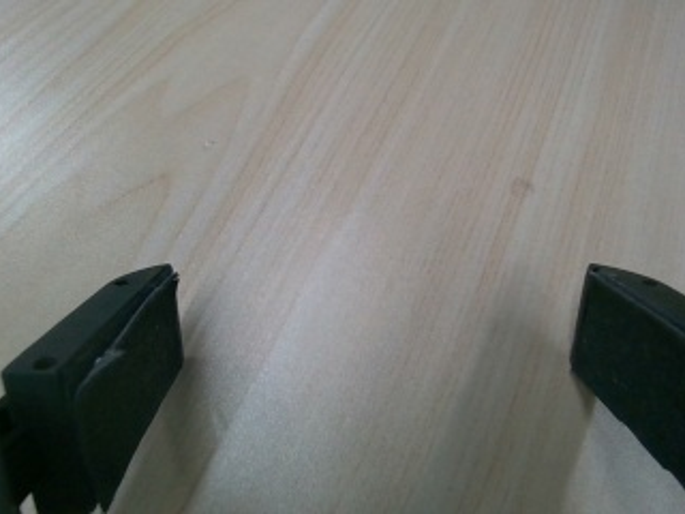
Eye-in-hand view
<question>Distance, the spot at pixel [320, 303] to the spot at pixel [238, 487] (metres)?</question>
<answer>About 0.042 m.</answer>
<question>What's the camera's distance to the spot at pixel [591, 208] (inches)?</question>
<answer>About 4.8 in.</answer>
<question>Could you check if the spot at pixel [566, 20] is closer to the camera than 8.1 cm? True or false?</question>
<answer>False.</answer>
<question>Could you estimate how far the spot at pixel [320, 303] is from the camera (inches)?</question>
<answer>About 4.3 in.</answer>
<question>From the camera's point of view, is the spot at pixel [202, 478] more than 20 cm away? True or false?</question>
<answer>False.</answer>
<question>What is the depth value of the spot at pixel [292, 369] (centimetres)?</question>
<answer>About 10.1 cm.</answer>
